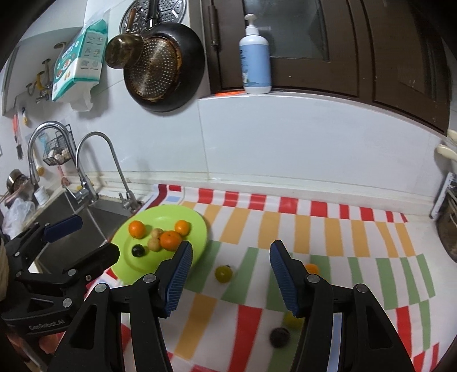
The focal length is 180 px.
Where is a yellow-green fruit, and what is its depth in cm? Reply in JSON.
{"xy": [223, 273], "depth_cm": 25.4}
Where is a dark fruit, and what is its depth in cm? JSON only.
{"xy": [279, 337], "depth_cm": 16.1}
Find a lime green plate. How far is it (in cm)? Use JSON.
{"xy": [197, 226], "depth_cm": 35.0}
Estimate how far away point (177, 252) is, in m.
0.101
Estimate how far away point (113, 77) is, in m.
0.333
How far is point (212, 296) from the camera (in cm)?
24.0
